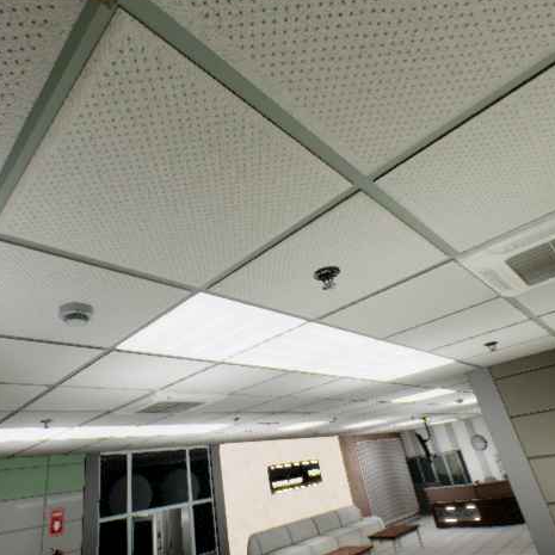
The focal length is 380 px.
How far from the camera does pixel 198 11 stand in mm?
843

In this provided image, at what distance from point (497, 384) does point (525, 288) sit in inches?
132

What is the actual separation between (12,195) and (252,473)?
10965mm

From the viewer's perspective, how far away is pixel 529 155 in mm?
1532

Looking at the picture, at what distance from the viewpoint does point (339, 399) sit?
628 cm

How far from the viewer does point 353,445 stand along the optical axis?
1475 centimetres

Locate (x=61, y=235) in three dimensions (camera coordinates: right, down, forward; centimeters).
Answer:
(-83, -16, 140)

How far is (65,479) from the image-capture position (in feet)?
23.0

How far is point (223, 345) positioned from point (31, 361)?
4.41 feet

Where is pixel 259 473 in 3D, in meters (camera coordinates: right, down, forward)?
(-0.55, 5.58, 10.70)

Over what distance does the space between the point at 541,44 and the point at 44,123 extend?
1356 mm

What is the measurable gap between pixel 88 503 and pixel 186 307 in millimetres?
7327

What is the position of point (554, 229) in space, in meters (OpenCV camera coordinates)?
(1.34, -0.23, 2.01)

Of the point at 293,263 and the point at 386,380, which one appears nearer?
the point at 293,263

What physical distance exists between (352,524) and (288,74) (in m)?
13.9

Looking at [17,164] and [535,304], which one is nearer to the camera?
[17,164]

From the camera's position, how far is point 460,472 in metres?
15.5

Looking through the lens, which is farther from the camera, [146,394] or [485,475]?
[485,475]

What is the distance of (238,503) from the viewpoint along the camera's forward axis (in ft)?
31.9

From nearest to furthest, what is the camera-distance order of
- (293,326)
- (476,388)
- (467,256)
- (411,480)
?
(467,256), (293,326), (476,388), (411,480)

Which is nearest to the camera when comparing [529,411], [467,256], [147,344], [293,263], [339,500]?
[293,263]

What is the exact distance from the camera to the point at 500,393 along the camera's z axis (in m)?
5.40

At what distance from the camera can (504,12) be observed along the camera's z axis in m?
1.01
